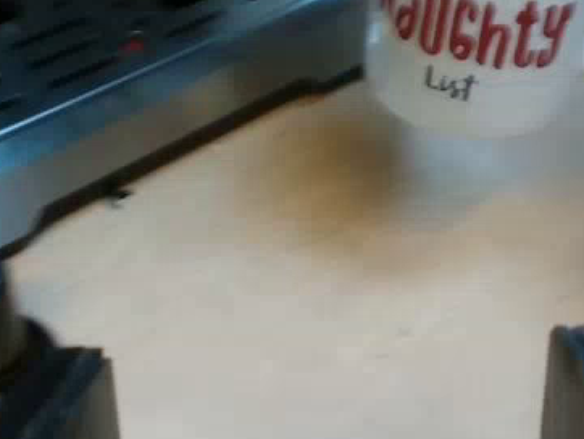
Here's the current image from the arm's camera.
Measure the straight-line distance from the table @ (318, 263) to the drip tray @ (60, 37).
approx. 6.1 inches

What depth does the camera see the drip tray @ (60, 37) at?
approx. 17.4 inches

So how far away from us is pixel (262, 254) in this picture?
approx. 17.4 inches

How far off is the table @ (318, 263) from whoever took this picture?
approx. 17.4 inches

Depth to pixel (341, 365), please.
approx. 16.1 inches

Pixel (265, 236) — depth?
approx. 17.7 inches

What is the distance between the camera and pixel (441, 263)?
approx. 17.7 inches

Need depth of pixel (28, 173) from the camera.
approx. 15.8 inches

